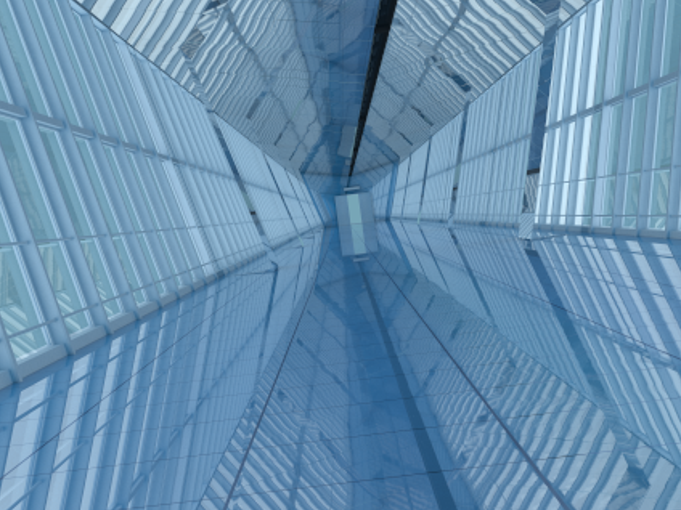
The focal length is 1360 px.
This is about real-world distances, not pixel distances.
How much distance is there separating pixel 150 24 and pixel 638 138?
1747 cm

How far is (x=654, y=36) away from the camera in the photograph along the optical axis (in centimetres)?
2211

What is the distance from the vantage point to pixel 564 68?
26.7 m

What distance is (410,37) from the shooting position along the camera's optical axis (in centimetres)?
2427

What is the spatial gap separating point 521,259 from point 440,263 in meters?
1.83

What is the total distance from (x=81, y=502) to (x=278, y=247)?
4059 cm

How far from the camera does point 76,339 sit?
42.0ft

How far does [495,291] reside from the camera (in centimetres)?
1369

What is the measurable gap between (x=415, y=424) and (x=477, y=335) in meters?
3.46

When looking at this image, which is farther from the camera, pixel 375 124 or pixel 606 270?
pixel 375 124

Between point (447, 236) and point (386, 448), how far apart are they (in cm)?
3083

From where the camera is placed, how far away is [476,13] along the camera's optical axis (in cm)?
2390

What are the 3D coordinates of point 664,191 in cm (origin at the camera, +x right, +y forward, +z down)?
(767, 3411, -155)

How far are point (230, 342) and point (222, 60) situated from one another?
57.2ft

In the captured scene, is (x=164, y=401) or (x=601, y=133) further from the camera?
(x=601, y=133)

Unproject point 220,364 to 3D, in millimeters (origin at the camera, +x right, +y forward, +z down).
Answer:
(-799, 9741, 678)

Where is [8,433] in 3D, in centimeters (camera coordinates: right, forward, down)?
(-168, 747, 85)

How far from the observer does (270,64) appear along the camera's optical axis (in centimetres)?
2858

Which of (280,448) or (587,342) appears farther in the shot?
(587,342)

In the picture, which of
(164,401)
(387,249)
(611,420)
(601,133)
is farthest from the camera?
(387,249)

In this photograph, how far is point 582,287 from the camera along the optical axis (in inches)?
502

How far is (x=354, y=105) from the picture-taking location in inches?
1484

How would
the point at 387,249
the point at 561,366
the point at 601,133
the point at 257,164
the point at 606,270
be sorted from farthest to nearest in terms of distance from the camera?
the point at 257,164, the point at 387,249, the point at 601,133, the point at 606,270, the point at 561,366
